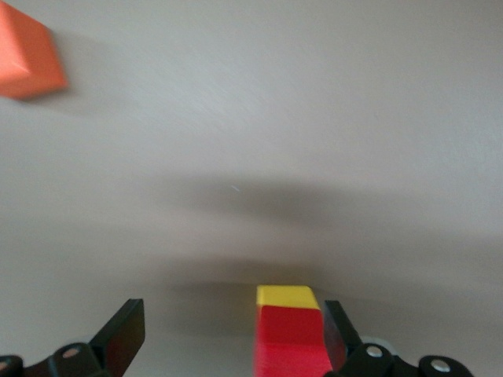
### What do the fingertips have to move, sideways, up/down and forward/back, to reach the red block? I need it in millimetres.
right 34 mm, down 48 mm, forward 41 mm

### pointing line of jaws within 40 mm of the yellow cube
no

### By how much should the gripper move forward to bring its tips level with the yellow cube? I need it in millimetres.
103 mm

